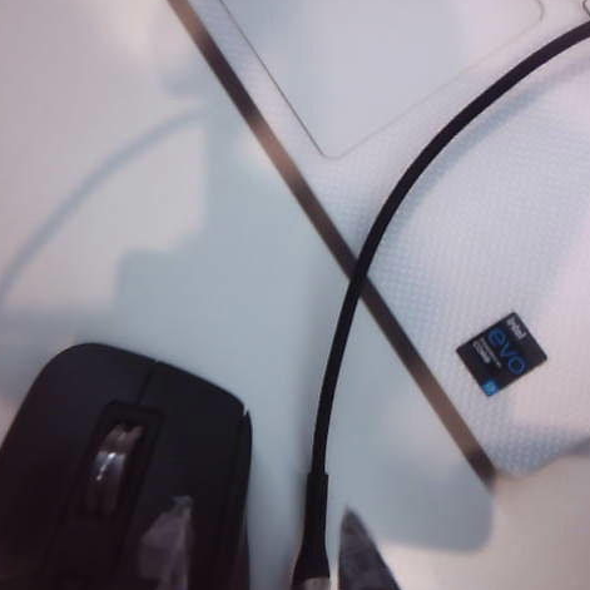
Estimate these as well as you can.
Operator: How far left or right should I steer the arm to line up with the charger plug at (312, 563)?
Robot: 8 millimeters to the right
Operator: For the charger plug at (312, 563), give the up-or-down offset from the gripper's boresight in the wrist image.
Robot: 46 millimeters down
Operator: How far ahead of the fingertips, along the gripper's axis, is the charger plug at (312, 563)?
Robot: 22 millimeters
